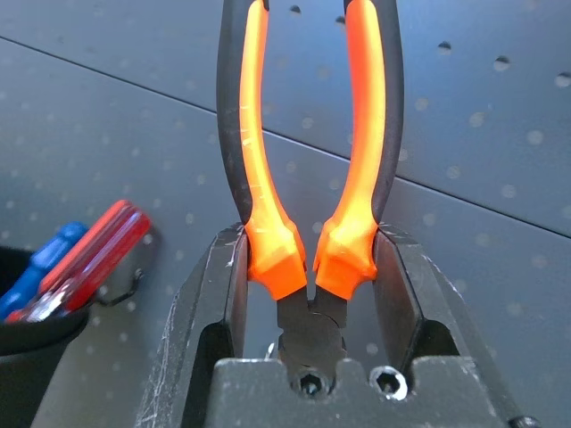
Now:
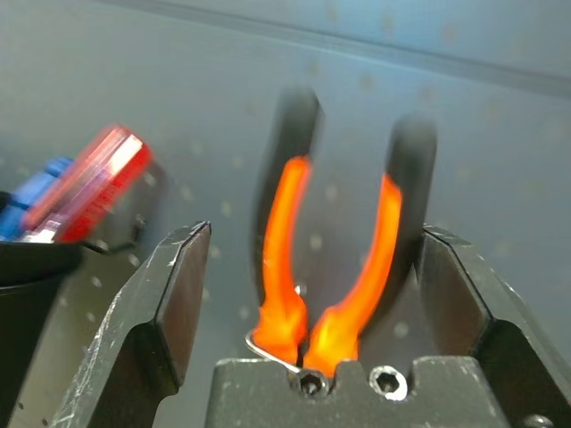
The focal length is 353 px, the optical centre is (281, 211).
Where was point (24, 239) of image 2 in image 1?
[44, 299]
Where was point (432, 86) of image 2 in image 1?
hidden
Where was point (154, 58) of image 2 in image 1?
[155, 137]
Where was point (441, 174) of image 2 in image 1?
hidden
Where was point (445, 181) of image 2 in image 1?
hidden
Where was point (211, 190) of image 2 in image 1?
[201, 253]
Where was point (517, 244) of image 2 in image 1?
hidden
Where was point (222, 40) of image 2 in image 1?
[213, 129]
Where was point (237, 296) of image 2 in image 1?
hidden
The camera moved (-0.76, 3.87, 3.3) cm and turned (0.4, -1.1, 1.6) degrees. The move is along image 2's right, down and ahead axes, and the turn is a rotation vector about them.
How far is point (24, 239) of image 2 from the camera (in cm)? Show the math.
Same point in image 1: (44, 299)
Lens distortion: small
With the camera's turn undone = (44, 299) rotated by (-0.4, 1.1, -1.6) degrees = (56, 307)
Shift in y = 307 - 239 = 68 px
Pixels from centre = 307 - 211 = 96 px
Depth = (focal length * move down - pixels from centre * move ahead) / shift = (353 * 3.87 - 96 * 3.3) / 68 = (1366.11 - 316.8) / 68 = 1049.31 / 68 = 15.4 cm
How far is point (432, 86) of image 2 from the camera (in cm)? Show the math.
Same point in image 1: hidden, so can't triangulate
Depth by eye: about 14.1 cm
